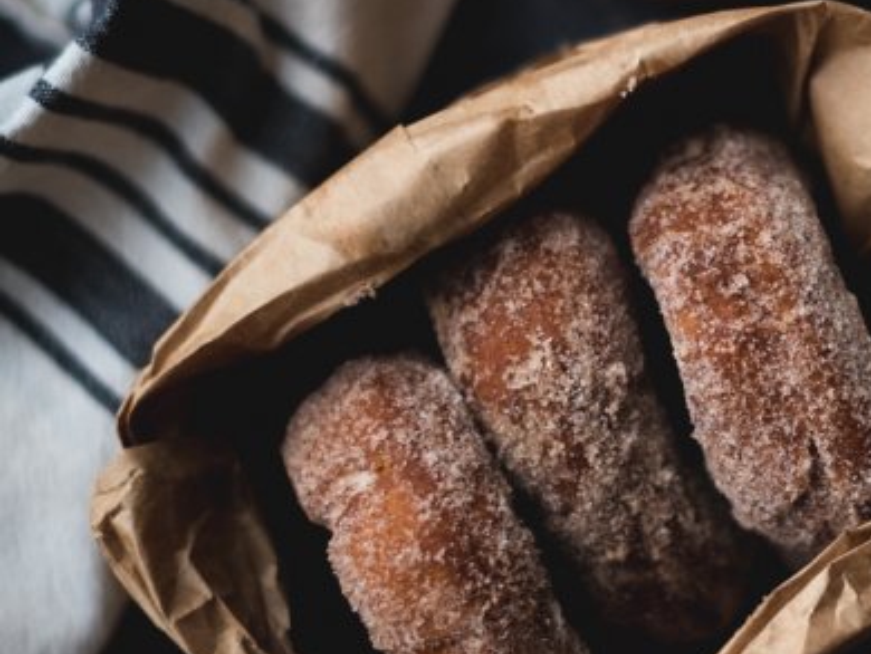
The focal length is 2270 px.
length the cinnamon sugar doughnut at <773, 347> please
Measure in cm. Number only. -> 7.9
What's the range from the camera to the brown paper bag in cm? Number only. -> 43.0
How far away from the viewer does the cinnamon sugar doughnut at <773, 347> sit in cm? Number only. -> 42.8
